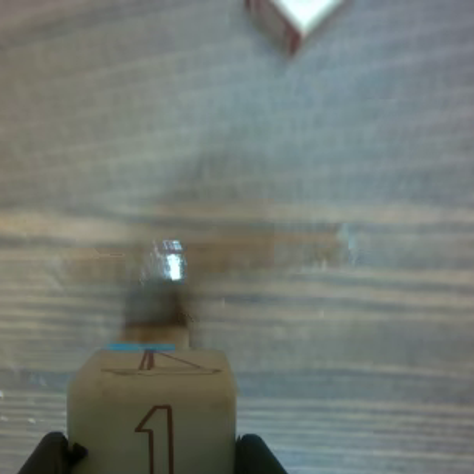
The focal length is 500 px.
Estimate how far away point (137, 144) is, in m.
0.210
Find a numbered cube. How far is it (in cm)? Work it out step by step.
Pixel: (152, 397)
Endpoints: (78, 443), (233, 443)
Span in the image = 233 - 78 = 155 px
True span ~ 2.7 cm
Depth = focal length * true span / span in the image = 500 * 2.7 / 155 = 8.7 cm
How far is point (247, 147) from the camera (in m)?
0.204
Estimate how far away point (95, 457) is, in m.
0.087
